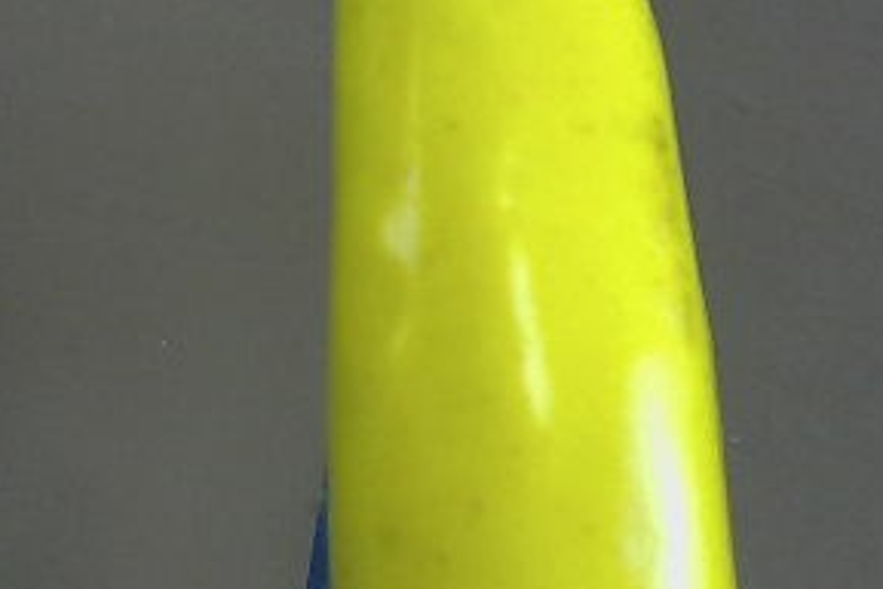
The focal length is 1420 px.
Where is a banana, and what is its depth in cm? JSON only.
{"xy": [535, 547], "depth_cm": 12.1}
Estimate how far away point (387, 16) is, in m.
0.149
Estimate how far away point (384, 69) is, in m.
0.146
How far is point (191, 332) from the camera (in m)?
0.481
